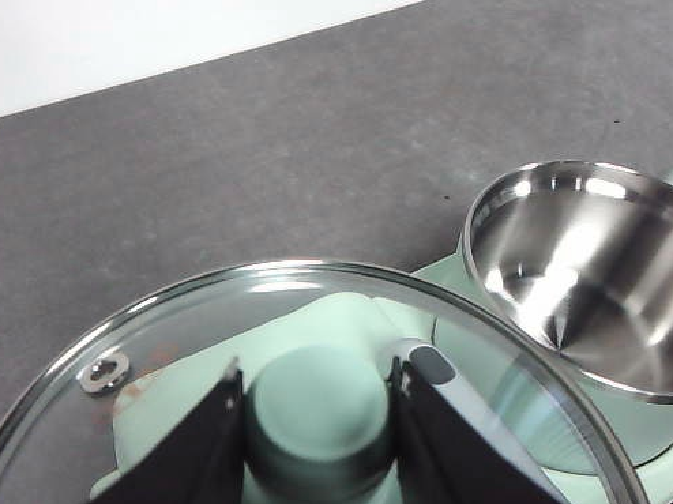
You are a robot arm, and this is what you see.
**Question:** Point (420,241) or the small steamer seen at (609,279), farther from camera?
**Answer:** My answer is point (420,241).

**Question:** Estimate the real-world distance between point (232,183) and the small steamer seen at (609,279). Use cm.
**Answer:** 31.3 centimeters or so.

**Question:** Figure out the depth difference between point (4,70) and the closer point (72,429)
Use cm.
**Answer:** Something like 40.0 centimeters.

